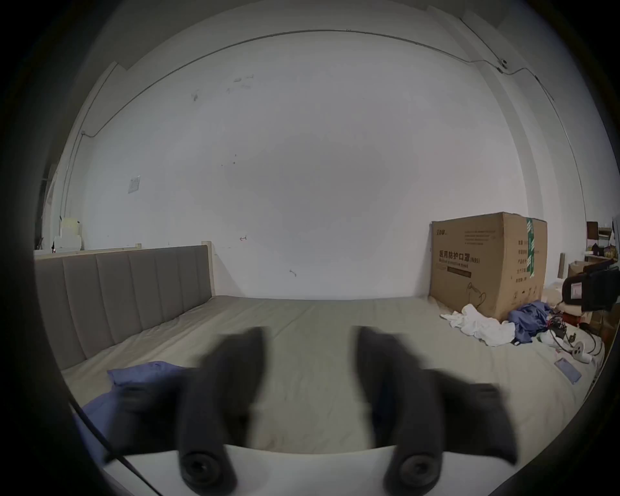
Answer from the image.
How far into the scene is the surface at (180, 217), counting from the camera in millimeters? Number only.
1199
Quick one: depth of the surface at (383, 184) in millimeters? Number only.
1065
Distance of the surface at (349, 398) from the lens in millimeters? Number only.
331
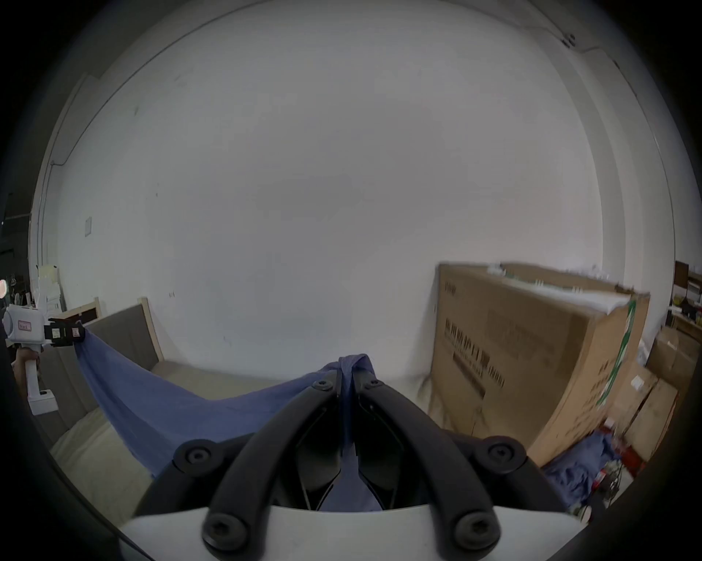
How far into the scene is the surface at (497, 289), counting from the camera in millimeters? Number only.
378
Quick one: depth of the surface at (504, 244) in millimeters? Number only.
714
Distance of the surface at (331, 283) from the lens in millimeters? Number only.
774
